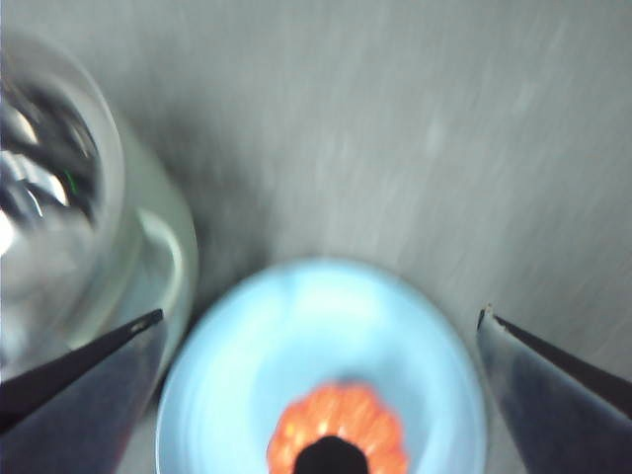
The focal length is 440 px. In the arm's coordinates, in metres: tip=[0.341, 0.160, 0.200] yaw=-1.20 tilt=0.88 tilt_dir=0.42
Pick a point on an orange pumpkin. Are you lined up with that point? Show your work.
Orange pumpkin: pixel (348, 412)
Spot straight below the gripper: (331, 396)
Offset right in the image ≈ 0.009 m
Offset up in the image ≈ -0.008 m
Image right, in the arm's axes = (cos(yaw), sin(yaw)) = (cos(-1.20), sin(-1.20)) = (0.362, -0.932)
Image up, in the arm's axes = (-sin(yaw), cos(yaw)) = (0.932, 0.362)
Move = offset right × image right + offset up × image up = 0.009 × (0.362, -0.932) + (-0.008) × (0.932, 0.362) = (-0.004, -0.011) m
Target = tip + move = (0.341, 0.160) + (-0.004, -0.011) = (0.337, 0.149) m
Distance to move = √((-0.004)² + (-0.011)²) = 0.012 m
Lined up (within 0.02 m)? 0.012 < 0.02, so yes
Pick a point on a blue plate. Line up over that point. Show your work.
Blue plate: pixel (303, 325)
Spot straight below the gripper: (331, 396)
Offset right in the image ≈ -0.022 m
Offset up in the image ≈ 0.057 m
Image right, in the arm's axes = (cos(yaw), sin(yaw)) = (cos(-1.20), sin(-1.20)) = (0.362, -0.932)
Image up, in the arm's axes = (-sin(yaw), cos(yaw)) = (0.932, 0.362)
Move = offset right × image right + offset up × image up = -0.022 × (0.362, -0.932) + 0.057 × (0.932, 0.362) = (0.045, 0.041) m
Target = tip + move = (0.341, 0.160) + (0.045, 0.041) = (0.386, 0.201) m
Distance to move = √(0.045² + 0.041²) = 0.061 m
Lined up before the move (within 0.02 m)? 0.061 ≥ 0.02, so no
